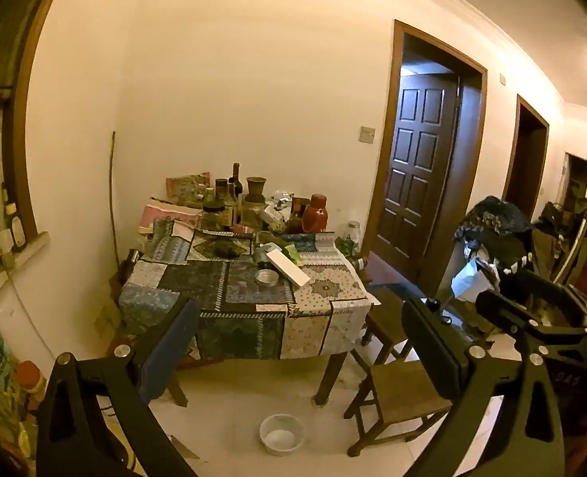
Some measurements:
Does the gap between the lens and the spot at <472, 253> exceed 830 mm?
yes

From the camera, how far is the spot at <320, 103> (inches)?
Somewhere near 42.0 in.

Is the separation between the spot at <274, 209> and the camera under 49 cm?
no

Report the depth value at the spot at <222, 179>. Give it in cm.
106.5 cm or so.

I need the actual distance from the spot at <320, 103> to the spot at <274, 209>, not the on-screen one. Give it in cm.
~57.4 cm

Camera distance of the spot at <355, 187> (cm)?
I'd say 129.3 cm.

